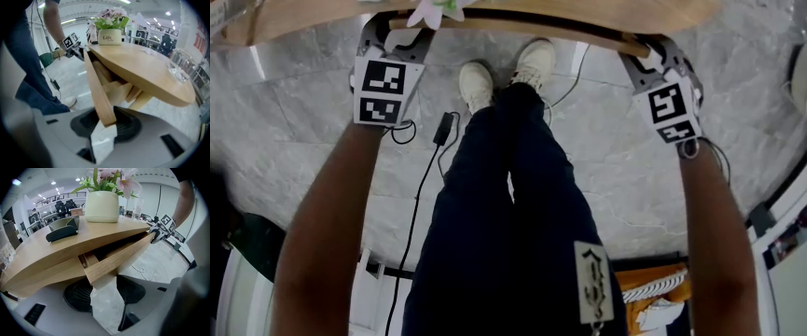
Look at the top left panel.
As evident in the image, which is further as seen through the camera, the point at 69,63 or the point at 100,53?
the point at 69,63

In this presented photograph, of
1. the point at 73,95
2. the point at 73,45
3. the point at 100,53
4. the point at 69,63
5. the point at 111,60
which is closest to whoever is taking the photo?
the point at 111,60

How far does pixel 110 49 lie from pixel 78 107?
22.49 inches

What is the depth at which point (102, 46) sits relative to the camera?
0.18 metres

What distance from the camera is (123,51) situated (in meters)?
0.12

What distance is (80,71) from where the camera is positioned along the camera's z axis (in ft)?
3.00

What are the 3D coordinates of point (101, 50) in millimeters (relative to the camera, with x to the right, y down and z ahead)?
(-15, -90, 124)

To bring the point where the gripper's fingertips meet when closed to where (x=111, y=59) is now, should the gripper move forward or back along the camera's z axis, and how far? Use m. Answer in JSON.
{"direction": "back", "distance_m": 0.023}

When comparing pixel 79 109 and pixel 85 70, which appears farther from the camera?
pixel 85 70

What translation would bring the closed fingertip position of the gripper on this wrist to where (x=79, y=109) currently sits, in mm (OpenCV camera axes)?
(-273, 225, 326)

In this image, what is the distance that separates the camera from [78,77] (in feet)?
2.52

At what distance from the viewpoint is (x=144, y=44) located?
224.8 cm

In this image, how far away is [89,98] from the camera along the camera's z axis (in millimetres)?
519

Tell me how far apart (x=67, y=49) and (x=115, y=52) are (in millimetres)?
306

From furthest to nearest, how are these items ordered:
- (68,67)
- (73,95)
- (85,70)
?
(68,67)
(85,70)
(73,95)

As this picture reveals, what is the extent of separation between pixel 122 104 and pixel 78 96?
1.675 ft

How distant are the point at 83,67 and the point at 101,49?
1043mm

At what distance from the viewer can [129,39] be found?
2.66 metres

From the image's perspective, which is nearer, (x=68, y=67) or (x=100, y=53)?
(x=100, y=53)

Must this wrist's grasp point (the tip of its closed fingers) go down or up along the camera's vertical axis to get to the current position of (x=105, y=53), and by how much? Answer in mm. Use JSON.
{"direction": "up", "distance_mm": 119}

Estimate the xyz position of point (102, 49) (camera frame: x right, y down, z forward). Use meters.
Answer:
(-0.013, -0.106, 0.139)

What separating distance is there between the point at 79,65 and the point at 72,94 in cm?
86.6

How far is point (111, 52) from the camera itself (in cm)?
11.0

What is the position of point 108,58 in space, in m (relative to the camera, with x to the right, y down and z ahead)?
(0.004, -0.044, 0.085)

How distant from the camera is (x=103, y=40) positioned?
0.20m

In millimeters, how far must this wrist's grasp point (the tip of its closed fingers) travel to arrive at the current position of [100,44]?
282

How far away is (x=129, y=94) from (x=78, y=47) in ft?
1.30
